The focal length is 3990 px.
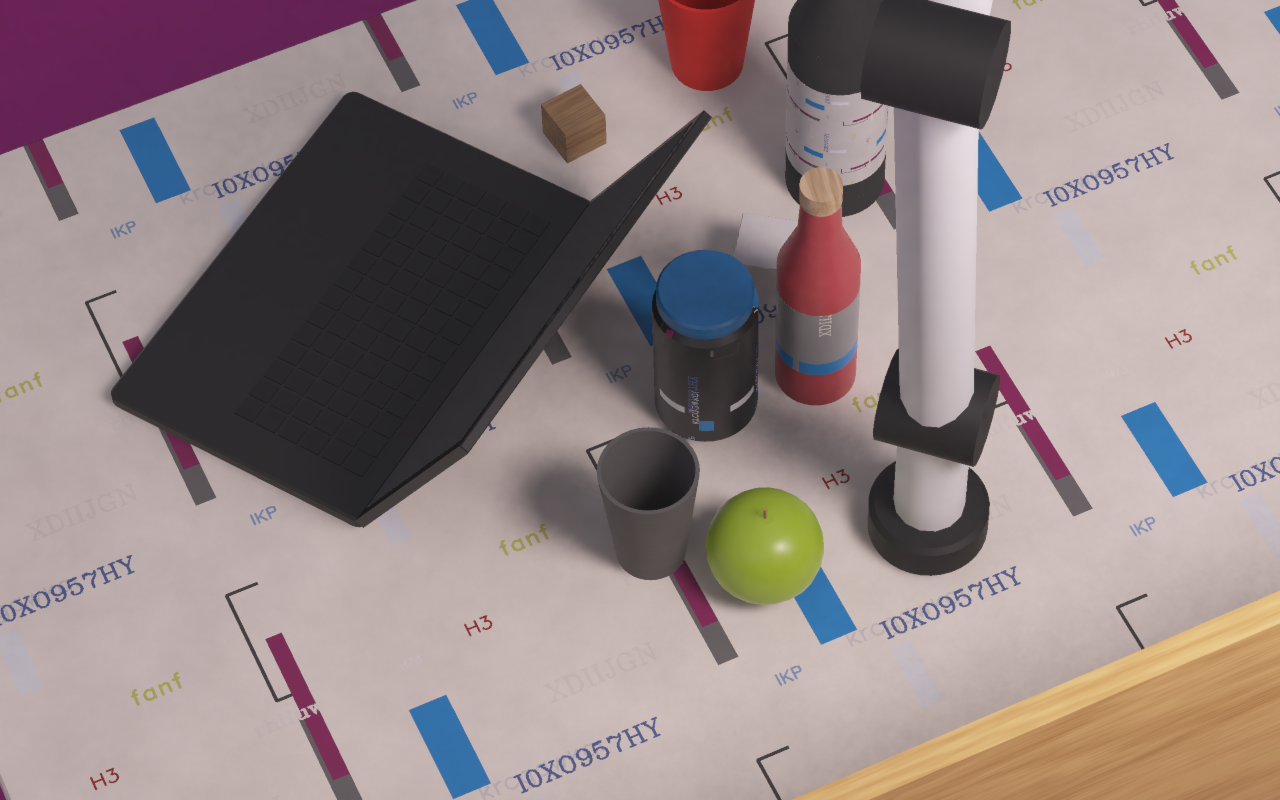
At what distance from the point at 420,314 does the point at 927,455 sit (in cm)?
43.5

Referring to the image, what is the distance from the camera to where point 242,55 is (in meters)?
4.091

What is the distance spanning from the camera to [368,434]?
290.9 centimetres

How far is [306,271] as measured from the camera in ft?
9.816

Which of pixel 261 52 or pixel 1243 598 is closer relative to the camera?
pixel 1243 598

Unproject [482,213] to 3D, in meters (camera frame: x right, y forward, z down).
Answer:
(-0.119, 3.017, -0.141)

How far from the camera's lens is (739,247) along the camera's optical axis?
116.28 inches

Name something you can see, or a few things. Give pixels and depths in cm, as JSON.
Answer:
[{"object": "cup", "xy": [649, 499], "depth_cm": 285.5}, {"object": "cube", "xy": [574, 123], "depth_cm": 303.4}]

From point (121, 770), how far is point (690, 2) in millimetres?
761

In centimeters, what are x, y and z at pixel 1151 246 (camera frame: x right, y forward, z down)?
(38.5, 300.5, -11.6)

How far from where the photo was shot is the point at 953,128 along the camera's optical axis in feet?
7.677

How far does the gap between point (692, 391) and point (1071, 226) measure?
35.3 cm

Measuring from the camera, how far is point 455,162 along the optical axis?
9.993 feet

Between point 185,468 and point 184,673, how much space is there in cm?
17.2

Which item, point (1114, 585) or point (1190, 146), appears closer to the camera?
point (1114, 585)

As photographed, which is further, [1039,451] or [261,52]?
[261,52]

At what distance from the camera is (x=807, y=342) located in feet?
9.398

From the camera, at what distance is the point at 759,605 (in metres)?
2.838
